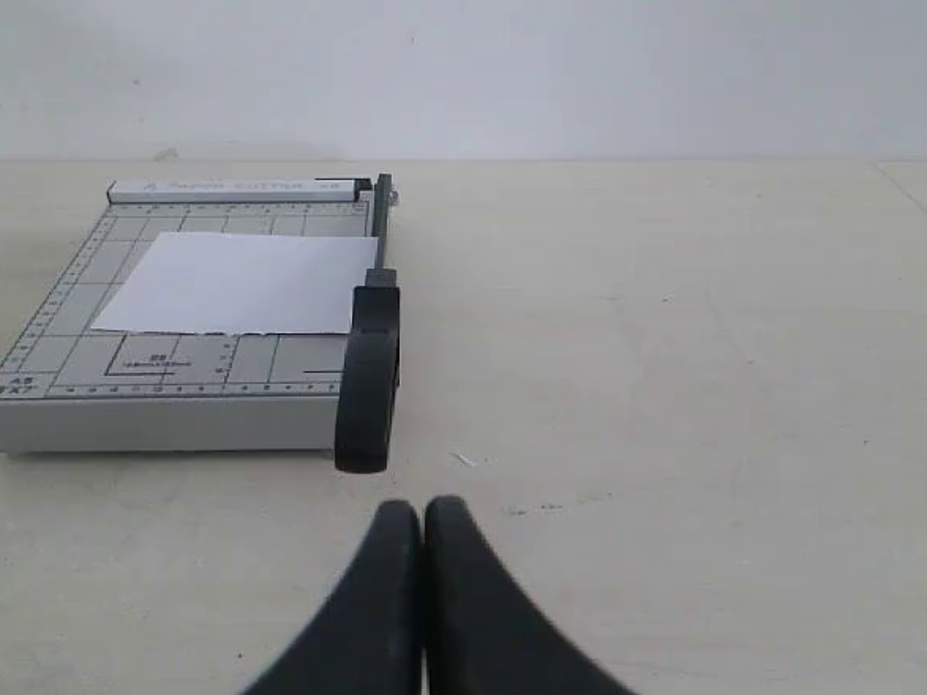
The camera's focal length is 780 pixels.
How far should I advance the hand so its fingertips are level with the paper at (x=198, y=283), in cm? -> Around 32.2 cm.
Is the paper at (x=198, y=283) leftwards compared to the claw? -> Yes.
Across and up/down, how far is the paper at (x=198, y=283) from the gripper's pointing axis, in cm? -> Left by 12.0 cm, then down by 4.9 cm.
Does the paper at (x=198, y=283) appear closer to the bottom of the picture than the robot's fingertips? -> No.
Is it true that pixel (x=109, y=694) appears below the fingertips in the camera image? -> Yes.
